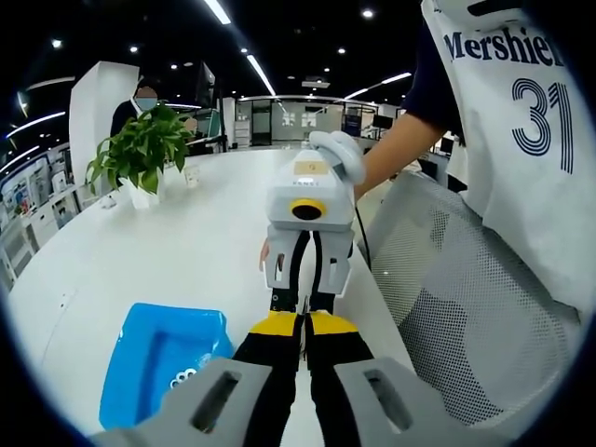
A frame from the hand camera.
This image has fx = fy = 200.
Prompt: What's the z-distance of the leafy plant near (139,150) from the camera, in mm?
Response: 352mm, roughly.

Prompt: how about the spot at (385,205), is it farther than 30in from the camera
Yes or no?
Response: no

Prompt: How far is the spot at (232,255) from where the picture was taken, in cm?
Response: The camera is 33.2cm from the spot at (232,255).

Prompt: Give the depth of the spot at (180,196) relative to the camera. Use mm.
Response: Close to 599mm.

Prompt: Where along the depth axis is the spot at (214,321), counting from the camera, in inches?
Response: It's about 6.5in away.

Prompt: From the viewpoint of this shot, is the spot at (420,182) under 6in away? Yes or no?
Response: no

